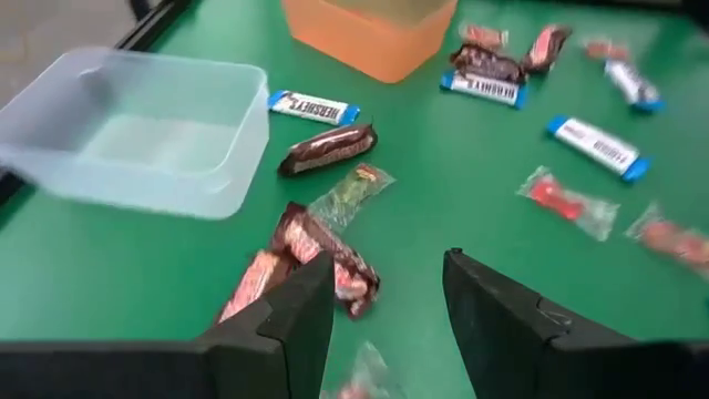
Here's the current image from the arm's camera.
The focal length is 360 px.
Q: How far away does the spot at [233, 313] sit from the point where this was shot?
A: 22.8 cm
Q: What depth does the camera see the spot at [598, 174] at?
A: 33.4 cm
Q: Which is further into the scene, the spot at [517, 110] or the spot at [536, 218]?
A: the spot at [517, 110]
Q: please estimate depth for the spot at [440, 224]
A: 29.8 cm
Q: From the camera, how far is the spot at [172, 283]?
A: 26.2 cm
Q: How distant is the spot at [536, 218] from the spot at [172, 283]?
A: 29.4 cm
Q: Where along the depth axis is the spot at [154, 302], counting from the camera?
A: 25.3 cm
